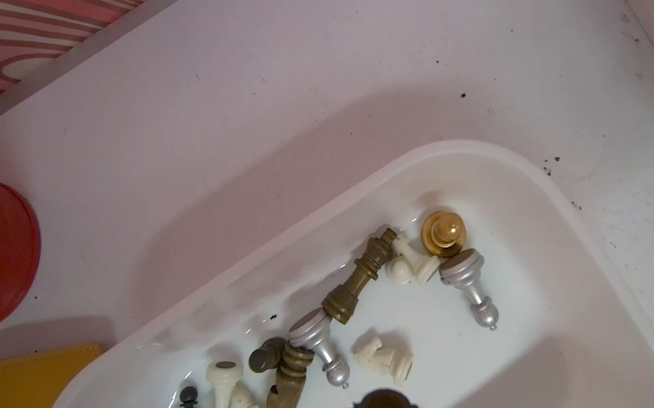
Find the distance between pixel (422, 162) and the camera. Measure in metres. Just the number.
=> 0.149
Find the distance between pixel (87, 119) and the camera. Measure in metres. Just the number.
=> 0.265
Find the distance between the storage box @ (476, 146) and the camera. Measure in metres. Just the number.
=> 0.145
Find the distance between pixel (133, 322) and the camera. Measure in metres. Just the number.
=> 0.228
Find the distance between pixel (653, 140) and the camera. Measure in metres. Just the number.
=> 0.185
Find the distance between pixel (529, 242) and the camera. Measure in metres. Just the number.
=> 0.179
